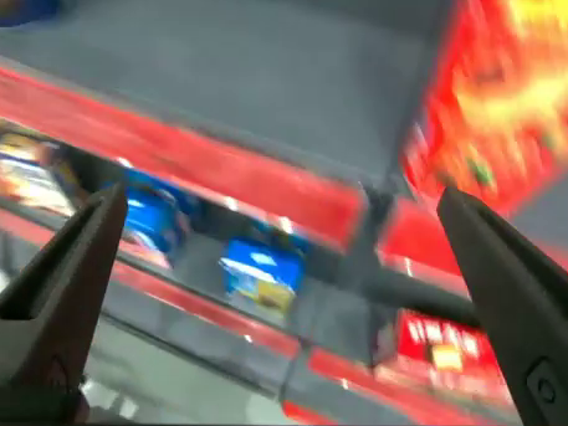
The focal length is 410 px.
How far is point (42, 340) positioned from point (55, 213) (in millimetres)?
646

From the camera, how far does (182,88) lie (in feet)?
0.904

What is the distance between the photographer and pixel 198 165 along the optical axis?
0.277 metres

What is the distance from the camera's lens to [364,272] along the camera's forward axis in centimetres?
65.6

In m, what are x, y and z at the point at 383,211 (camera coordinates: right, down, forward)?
(0.063, -0.001, 0.268)

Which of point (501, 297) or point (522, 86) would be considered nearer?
point (501, 297)

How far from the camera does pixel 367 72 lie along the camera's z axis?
0.296m

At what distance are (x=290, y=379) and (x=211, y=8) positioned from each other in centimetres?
74.6

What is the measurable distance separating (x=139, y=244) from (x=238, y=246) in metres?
0.138

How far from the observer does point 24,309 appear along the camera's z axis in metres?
0.079

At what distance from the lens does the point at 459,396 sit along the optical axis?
0.561 metres

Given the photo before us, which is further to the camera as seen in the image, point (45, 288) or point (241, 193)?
point (241, 193)

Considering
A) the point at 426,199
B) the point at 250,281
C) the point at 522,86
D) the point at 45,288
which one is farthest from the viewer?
the point at 250,281

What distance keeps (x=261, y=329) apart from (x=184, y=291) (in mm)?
129

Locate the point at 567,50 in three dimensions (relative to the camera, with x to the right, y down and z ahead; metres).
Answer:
(0.103, -0.059, 0.156)

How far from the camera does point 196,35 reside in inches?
11.80

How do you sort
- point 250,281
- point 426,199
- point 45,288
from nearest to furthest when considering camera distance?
point 45,288, point 426,199, point 250,281

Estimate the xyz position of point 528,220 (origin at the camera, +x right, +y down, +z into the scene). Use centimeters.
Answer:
(13.8, 0.4, 24.2)

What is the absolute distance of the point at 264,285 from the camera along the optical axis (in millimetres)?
528

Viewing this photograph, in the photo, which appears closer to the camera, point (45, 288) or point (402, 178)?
point (45, 288)

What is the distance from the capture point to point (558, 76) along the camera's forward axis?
16.4 centimetres

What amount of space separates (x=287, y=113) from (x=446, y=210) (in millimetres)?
171

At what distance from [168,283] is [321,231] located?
39.6 cm
